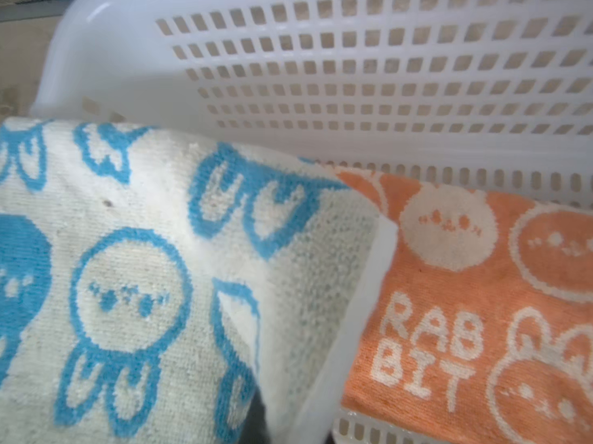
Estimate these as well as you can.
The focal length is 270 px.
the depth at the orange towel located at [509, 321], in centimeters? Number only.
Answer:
13.8
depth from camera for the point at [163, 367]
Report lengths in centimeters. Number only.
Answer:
9.2
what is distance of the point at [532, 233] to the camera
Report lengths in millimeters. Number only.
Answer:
147
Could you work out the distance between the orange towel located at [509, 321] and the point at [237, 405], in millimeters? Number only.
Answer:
134
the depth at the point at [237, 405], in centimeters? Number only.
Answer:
9.0
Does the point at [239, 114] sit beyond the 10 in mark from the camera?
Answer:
No
